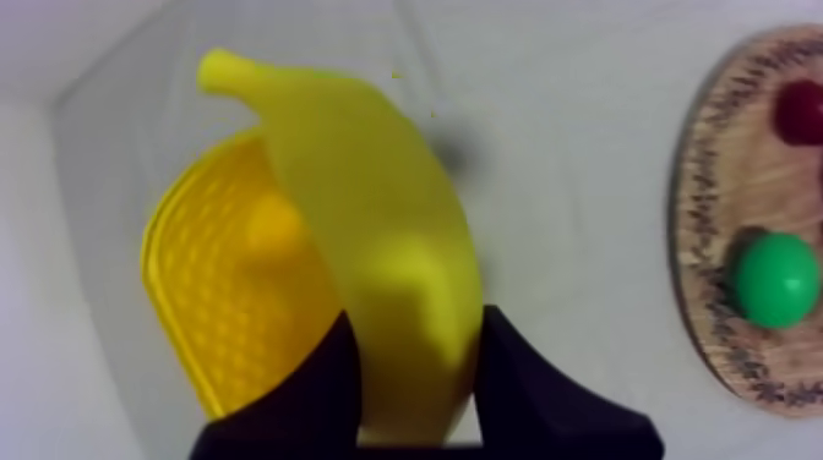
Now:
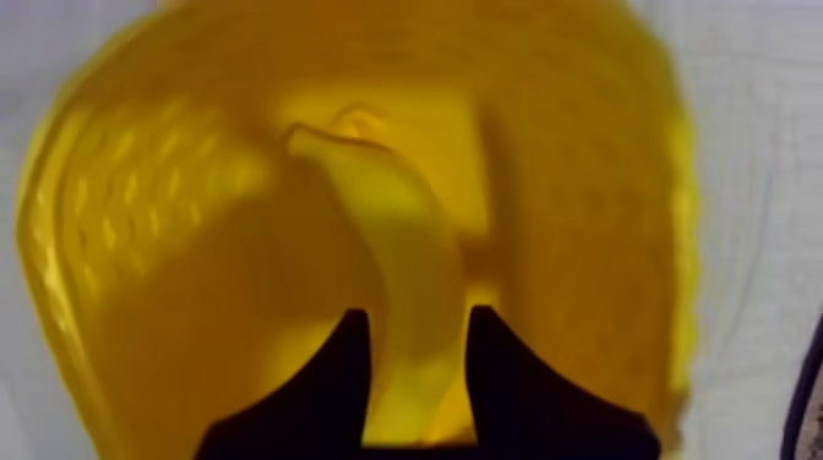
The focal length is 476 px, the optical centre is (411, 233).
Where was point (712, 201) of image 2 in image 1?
[527, 182]
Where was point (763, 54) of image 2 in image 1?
[538, 72]
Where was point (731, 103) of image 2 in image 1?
[521, 115]
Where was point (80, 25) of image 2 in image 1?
[149, 183]
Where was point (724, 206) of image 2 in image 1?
[538, 182]
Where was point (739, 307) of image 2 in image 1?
[579, 245]
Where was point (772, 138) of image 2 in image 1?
[562, 125]
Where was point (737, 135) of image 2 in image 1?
[532, 133]
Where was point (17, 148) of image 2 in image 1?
[125, 264]
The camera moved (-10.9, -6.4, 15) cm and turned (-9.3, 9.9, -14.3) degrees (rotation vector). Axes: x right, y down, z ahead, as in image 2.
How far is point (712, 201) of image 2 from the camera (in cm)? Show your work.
Same point in image 1: (527, 182)
Lens distortion: too large to triangulate
Estimated depth ~ 20.1 cm
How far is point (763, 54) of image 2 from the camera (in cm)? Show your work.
Same point in image 1: (538, 72)
Lens distortion: too large to triangulate
Estimated depth ~ 18.3 cm
